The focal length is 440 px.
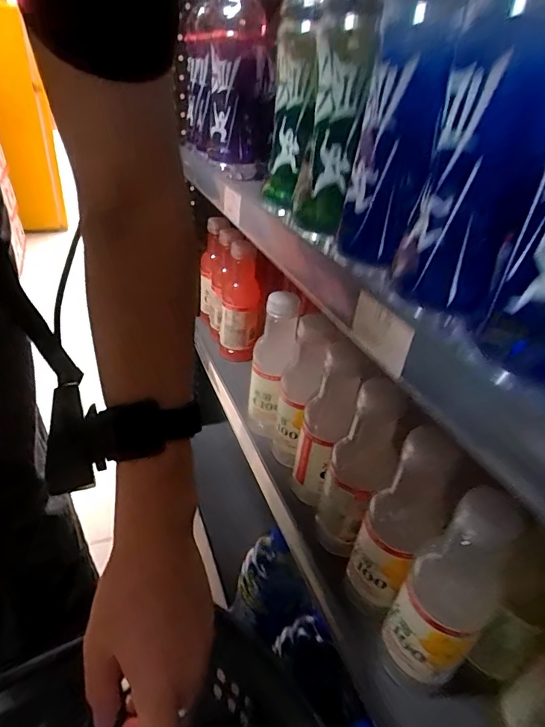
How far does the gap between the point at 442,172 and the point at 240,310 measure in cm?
50.6

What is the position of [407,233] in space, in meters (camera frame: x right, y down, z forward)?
(0.079, -0.077, 0.260)

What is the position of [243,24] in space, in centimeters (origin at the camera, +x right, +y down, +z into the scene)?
(-3.2, -38.3, 50.0)

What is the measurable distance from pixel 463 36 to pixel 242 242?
0.482 meters

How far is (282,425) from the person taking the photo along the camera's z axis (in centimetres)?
54.8

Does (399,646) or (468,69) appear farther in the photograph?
(399,646)

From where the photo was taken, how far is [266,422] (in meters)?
0.590

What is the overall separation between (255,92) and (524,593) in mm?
580

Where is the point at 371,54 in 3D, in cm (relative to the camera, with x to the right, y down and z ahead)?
(6.3, -19.6, 28.1)

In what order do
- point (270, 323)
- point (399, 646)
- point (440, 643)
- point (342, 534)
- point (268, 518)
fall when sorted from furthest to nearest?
1. point (268, 518)
2. point (270, 323)
3. point (342, 534)
4. point (399, 646)
5. point (440, 643)

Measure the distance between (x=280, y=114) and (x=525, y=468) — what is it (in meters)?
0.337

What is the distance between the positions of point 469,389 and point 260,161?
1.542 ft

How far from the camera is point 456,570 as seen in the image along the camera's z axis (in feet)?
1.162

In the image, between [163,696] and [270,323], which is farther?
[270,323]

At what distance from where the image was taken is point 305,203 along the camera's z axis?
13.78 inches

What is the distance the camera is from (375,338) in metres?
0.274

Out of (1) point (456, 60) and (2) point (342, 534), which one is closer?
(1) point (456, 60)

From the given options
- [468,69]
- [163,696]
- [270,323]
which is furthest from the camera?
[270,323]

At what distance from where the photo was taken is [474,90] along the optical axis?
0.204 metres

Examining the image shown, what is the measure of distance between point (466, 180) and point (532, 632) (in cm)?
32.0

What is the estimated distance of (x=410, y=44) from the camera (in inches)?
9.65

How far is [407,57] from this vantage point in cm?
24.4

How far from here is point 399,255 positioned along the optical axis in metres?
0.263
